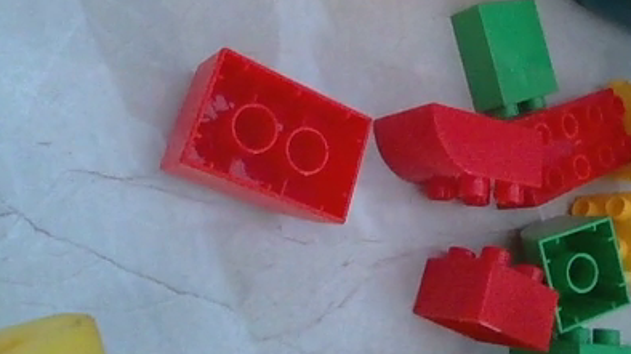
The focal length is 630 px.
Question: In which direction, rightward or leftward from the camera, would a sideways sweep of the flat red brick @ (268, 135) bring it into contact with the tilted red brick @ (484, 297)? Return JSON.
Answer: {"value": "rightward"}

Question: Putting the tilted red brick @ (484, 297) and the flat red brick @ (268, 135) in a lunchbox without changing their sideways order in the image, on which side does the flat red brick @ (268, 135) end up: left or right? Return JSON.
Answer: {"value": "left"}

